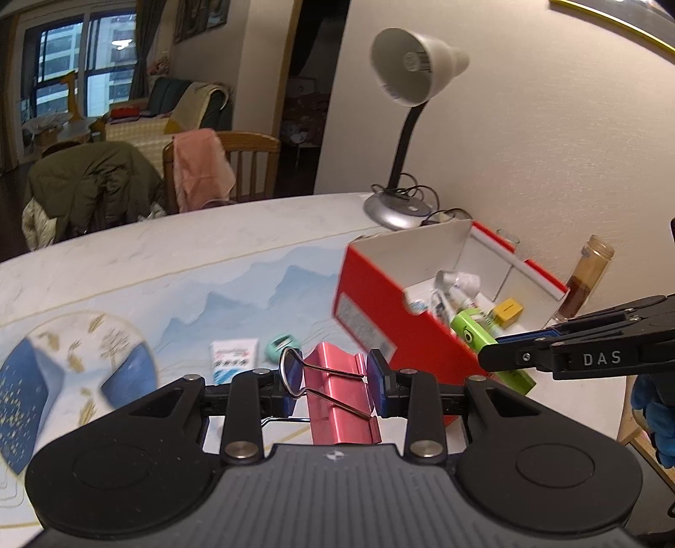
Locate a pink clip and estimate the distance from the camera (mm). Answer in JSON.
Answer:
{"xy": [337, 396], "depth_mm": 128}

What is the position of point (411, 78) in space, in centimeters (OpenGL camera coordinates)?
(13.2, 34.8, -45.1)

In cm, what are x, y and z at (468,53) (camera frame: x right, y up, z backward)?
(36.5, 62.1, -63.6)

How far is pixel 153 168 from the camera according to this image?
0.98 m

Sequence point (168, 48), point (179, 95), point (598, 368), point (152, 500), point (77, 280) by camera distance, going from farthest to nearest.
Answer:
point (168, 48), point (179, 95), point (77, 280), point (598, 368), point (152, 500)

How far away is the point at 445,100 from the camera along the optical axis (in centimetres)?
75.0

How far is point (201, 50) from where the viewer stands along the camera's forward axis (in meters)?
2.10

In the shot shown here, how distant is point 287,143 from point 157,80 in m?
2.17

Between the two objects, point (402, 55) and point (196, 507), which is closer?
point (196, 507)

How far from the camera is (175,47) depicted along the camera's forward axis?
2.81 m

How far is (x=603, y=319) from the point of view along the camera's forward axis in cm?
15.5

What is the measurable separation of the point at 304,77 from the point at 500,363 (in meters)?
5.45

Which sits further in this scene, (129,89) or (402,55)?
(129,89)

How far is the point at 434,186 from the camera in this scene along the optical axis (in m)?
0.87

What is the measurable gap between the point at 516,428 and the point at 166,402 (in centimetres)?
9.7

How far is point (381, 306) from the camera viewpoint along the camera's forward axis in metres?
0.34

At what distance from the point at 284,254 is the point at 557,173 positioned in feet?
2.12

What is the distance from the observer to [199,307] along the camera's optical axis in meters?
0.39
